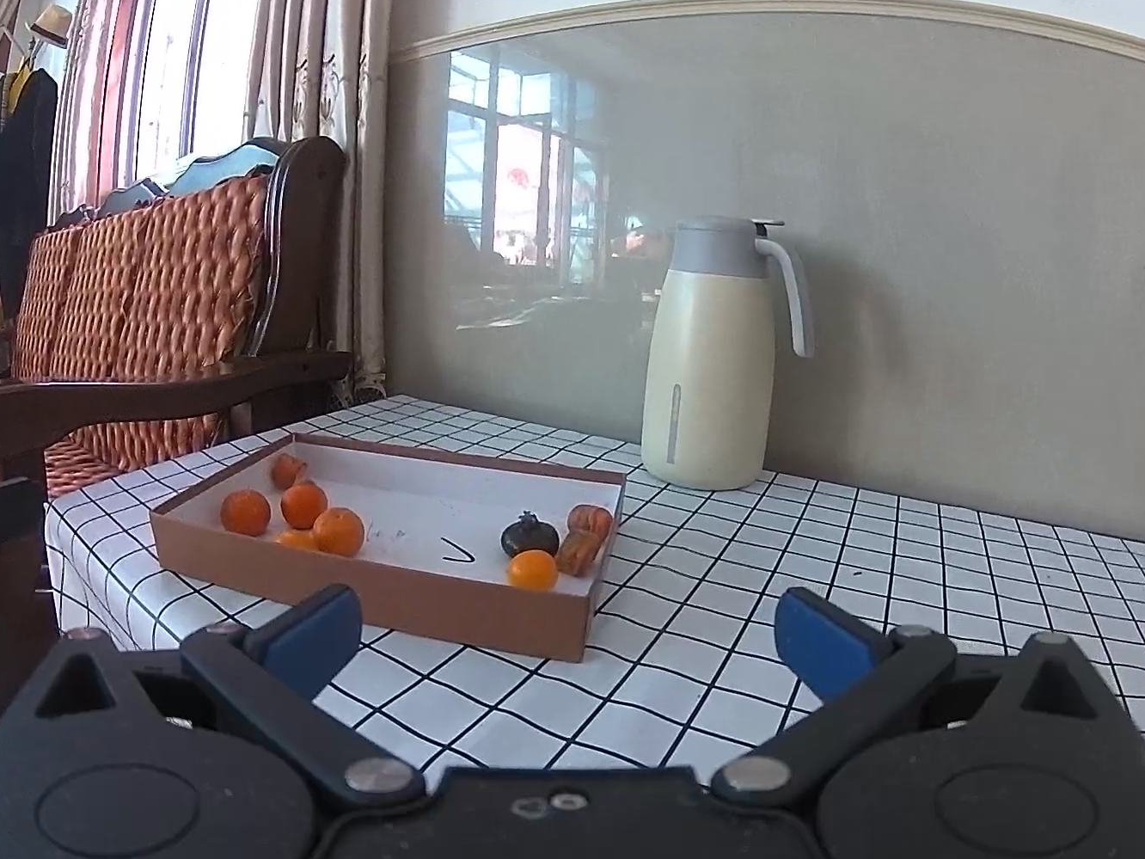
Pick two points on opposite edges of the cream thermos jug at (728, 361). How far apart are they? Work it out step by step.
Real size: about 27.2 cm
Edge pixels: (711, 489), (748, 219)
Apparent size = sqrt((748 - 711)^2 + (489 - 219)^2) = 273 px
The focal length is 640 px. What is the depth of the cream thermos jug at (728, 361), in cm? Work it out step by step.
Distance from the camera = focal length * real size / apparent size = 640 * 27.2 / 273 = 63.8 cm
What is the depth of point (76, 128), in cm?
144.4
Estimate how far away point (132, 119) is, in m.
1.608
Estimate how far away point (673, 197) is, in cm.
73.1
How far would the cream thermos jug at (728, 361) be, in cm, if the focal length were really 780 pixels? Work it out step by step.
Distance from the camera = focal length * real size / apparent size = 780 * 27.2 / 273 = 77.7 cm
